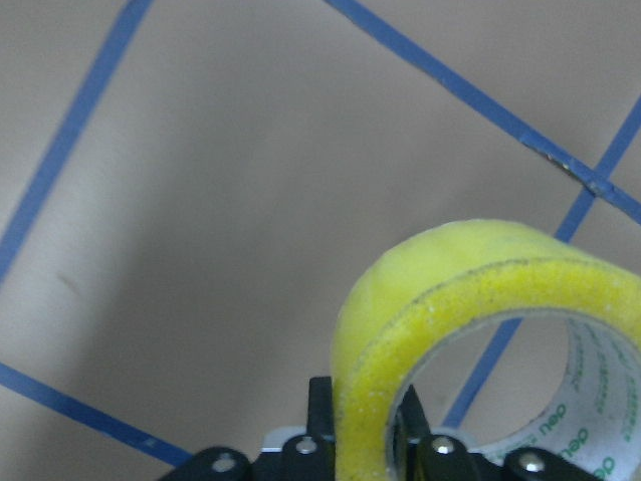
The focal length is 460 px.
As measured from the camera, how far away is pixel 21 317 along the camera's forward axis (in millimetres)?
247

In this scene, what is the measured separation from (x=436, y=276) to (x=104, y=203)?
0.619 ft

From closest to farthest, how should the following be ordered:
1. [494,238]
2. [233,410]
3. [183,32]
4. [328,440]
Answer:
[328,440] → [494,238] → [183,32] → [233,410]

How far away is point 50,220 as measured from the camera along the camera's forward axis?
0.799 ft

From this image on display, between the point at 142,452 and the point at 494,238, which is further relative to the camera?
the point at 142,452

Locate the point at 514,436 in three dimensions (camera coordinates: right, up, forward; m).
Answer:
(0.085, -0.085, 0.201)

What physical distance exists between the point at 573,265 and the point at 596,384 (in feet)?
0.252

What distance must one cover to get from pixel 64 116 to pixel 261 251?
12.2 centimetres

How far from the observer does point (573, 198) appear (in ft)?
0.875

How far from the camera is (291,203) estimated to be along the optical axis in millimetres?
254

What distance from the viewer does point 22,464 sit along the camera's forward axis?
254 millimetres

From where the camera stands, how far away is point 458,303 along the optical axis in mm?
121

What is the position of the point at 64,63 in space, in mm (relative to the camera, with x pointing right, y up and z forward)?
(-130, 90, 236)

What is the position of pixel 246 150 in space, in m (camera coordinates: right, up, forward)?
(-0.039, 0.048, 0.249)

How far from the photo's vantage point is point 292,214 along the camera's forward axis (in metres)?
0.254

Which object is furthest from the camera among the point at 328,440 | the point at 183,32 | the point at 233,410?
the point at 233,410

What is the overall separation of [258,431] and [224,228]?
117mm

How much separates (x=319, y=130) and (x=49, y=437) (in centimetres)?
22.3

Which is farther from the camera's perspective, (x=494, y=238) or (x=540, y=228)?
(x=540, y=228)

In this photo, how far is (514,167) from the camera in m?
0.262

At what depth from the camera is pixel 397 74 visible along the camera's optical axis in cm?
25.1

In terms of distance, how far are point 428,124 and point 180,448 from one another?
0.228 metres

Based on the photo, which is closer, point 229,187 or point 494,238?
point 494,238
